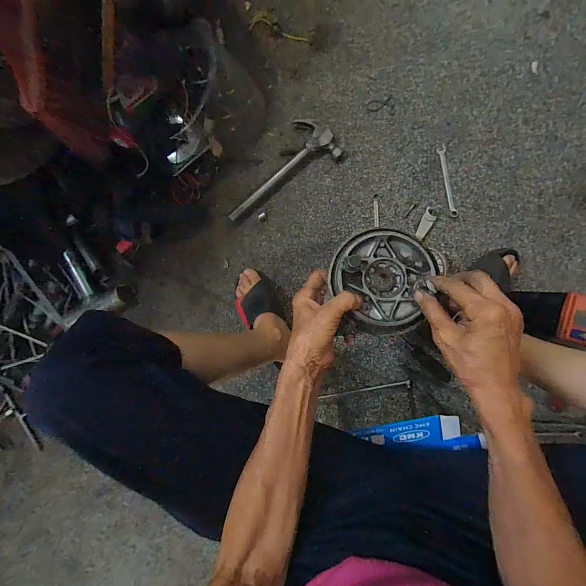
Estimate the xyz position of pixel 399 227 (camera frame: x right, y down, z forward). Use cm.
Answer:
(23.4, -14.4, 63.7)

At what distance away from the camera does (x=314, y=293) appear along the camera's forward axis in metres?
0.366

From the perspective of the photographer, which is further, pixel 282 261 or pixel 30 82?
pixel 282 261

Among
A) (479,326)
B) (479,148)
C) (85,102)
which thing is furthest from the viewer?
(479,148)

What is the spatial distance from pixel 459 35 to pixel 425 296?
0.688 m

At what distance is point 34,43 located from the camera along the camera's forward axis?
0.420 meters

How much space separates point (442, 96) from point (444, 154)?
5.05 inches

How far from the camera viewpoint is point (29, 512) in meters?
0.792

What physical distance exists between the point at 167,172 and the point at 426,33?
658 millimetres

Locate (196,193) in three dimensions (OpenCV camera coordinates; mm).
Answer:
(-226, -234, 674)

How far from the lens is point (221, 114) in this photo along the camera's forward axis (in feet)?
2.149

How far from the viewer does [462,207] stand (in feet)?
2.071

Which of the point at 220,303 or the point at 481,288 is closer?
the point at 481,288

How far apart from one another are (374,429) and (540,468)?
8.08 inches

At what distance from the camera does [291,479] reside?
1.005 ft

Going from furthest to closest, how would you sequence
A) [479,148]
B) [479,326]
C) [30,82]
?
[479,148] → [30,82] → [479,326]

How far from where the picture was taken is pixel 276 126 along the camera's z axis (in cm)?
65.4

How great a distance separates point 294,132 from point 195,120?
0.732ft

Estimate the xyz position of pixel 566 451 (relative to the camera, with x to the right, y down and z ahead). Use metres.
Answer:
(0.748, 0.434, 0.817)

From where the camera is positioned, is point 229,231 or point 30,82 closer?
point 30,82

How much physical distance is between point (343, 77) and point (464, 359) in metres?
0.667

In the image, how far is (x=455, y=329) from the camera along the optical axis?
0.283m

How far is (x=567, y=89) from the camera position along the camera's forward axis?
2.011ft
